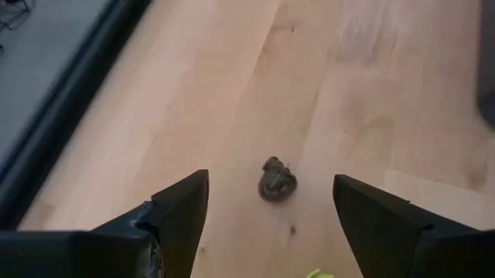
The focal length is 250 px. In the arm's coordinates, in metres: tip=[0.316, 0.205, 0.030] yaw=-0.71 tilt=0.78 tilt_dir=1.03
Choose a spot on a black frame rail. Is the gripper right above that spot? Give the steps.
Black frame rail: at (69, 116)
Going straight down, the gripper lands at: (278, 201)
Gap right in the image ≈ -0.148 m
Gap up in the image ≈ 0.065 m
Image right, in the arm's axes = (cos(yaw), sin(yaw)) = (cos(-0.71), sin(-0.71)) = (0.758, -0.652)
Image up, in the arm's axes = (-sin(yaw), cos(yaw)) = (0.652, 0.758)
Move = gap right × image right + gap up × image up = -0.148 × (0.758, -0.652) + 0.065 × (0.652, 0.758) = (-0.070, 0.146) m
New position = tip + move = (0.316, 0.205) + (-0.070, 0.146) = (0.246, 0.351) m
Distance to move = √((-0.070)² + 0.146²) = 0.162 m
Lined up (within 0.02 m)? 0.162 ≥ 0.02, so no
